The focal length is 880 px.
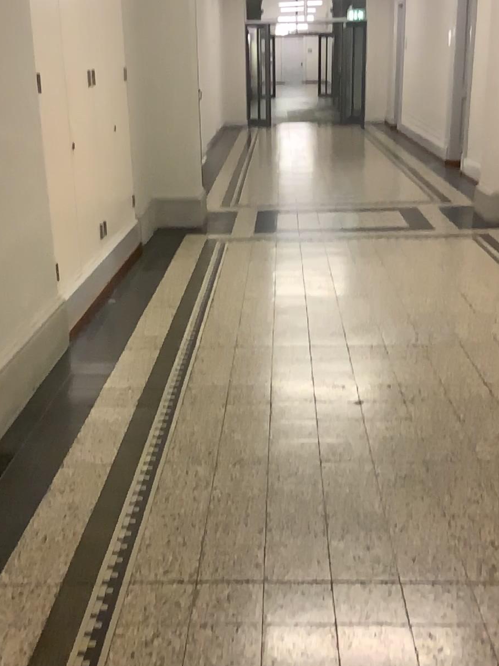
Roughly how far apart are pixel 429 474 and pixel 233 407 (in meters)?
1.05

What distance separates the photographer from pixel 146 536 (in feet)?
9.69

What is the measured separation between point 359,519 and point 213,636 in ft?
2.60

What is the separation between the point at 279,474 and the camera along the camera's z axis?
3391 millimetres

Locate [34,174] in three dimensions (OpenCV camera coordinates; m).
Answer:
(-1.06, -0.78, 4.36)

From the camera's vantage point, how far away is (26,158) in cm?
422

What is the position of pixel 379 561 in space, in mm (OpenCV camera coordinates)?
(405, 712, 2761)

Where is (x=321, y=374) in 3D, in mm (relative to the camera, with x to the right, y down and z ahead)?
(359, 207, 4423)

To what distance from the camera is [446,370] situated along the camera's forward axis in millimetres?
4420

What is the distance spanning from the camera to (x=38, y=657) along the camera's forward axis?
2346 millimetres

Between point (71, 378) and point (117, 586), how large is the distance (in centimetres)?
194

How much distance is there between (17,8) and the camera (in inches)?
162

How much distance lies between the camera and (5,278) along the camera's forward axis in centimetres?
397

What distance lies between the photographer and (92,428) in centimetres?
385

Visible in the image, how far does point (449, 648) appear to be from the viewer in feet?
7.68
